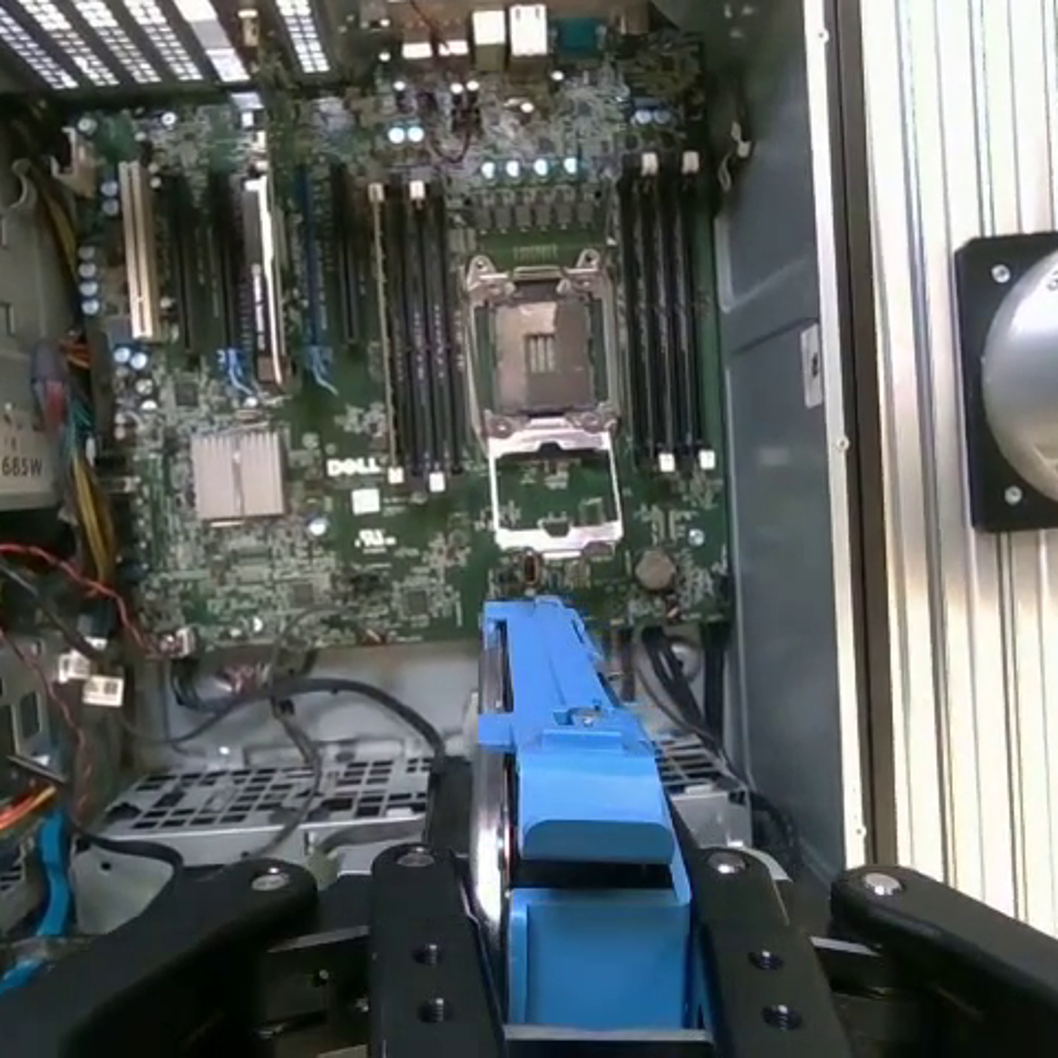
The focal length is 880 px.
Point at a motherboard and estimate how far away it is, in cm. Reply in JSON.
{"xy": [397, 307], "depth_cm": 44.2}
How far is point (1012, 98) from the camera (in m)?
0.47
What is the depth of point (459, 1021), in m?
0.08
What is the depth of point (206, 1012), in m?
0.10
